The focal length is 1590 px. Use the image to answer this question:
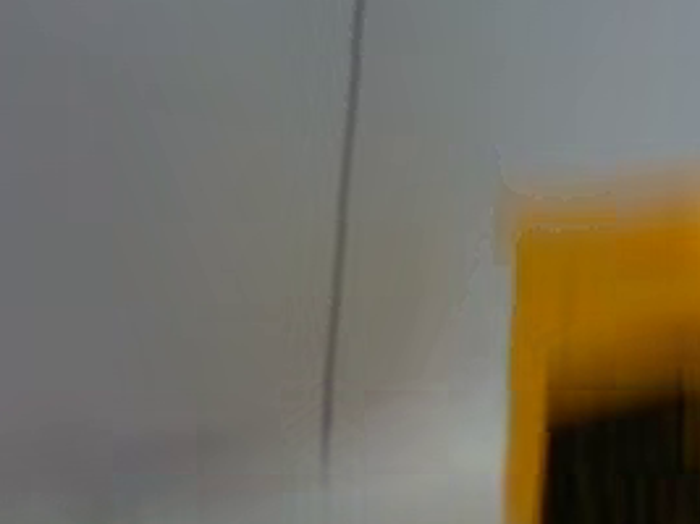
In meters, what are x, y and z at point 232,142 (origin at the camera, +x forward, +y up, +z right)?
(0.630, 0.047, -0.047)

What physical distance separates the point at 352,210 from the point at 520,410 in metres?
0.132

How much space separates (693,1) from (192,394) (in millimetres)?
402

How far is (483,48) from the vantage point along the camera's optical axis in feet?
2.452

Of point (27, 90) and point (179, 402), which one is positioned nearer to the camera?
point (27, 90)

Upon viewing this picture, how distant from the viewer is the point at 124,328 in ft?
1.999

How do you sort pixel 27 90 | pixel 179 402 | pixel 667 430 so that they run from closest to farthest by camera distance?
1. pixel 667 430
2. pixel 27 90
3. pixel 179 402

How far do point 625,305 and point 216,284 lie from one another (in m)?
0.167

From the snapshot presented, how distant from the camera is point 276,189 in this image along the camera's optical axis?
2.155 ft

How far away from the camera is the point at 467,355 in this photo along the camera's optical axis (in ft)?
2.585

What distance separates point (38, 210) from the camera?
56.4 centimetres

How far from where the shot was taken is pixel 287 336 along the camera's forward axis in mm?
683

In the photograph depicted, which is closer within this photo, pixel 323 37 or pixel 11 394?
pixel 11 394

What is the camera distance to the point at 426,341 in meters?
0.760

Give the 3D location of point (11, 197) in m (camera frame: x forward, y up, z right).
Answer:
(0.554, 0.022, -0.118)

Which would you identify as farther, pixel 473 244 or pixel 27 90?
pixel 473 244

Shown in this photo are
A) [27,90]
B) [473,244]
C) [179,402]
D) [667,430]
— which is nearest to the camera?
[667,430]

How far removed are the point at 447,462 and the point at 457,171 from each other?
5.79 inches

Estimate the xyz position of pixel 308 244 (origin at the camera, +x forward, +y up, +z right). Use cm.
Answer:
(67.9, 0.7, -1.8)

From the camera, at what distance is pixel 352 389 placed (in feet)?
2.373

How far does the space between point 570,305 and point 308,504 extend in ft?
0.424

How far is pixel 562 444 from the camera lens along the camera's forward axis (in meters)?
0.437

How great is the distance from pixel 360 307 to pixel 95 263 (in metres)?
0.161
